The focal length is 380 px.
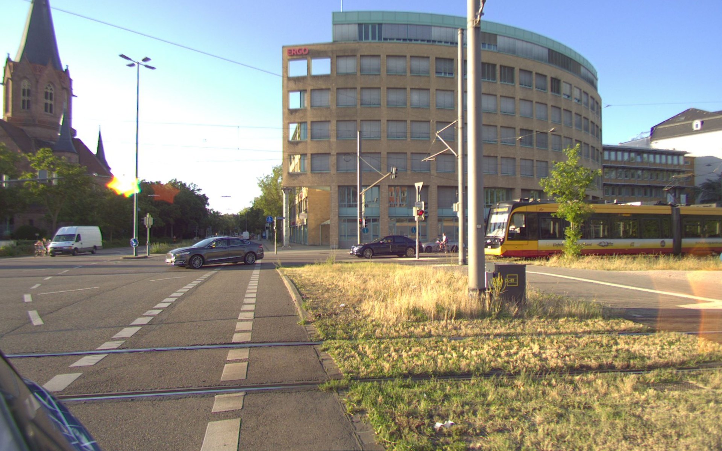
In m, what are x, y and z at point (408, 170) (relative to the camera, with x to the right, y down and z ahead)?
(5.82, -5.78, 41.15)

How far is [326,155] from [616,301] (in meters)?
35.9

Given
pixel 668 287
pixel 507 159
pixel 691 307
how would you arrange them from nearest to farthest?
pixel 691 307
pixel 668 287
pixel 507 159

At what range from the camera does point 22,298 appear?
8.78 m

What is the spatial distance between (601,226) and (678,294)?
1924cm

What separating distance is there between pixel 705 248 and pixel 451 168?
22.6 m

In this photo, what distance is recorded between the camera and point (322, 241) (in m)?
52.3

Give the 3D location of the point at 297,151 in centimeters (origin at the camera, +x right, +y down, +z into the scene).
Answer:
(-648, -789, 4168)

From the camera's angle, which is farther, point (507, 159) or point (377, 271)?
point (507, 159)

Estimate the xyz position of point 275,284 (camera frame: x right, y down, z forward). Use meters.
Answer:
(-2.31, 1.70, 10.85)

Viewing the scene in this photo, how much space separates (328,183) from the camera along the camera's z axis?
41118 millimetres

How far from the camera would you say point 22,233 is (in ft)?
223

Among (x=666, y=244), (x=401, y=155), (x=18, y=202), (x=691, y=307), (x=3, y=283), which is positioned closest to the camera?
(x=691, y=307)

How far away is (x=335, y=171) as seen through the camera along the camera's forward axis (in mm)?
41099

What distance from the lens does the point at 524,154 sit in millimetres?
44816

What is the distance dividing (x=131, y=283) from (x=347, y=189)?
31022 millimetres

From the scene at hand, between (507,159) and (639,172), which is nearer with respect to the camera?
(507,159)

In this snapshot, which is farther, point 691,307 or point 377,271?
point 377,271

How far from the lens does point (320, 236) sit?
52204 millimetres

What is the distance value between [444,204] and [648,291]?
110 feet

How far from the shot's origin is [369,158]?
41143 millimetres

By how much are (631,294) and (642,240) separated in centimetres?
1838

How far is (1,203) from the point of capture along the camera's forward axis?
5273 cm
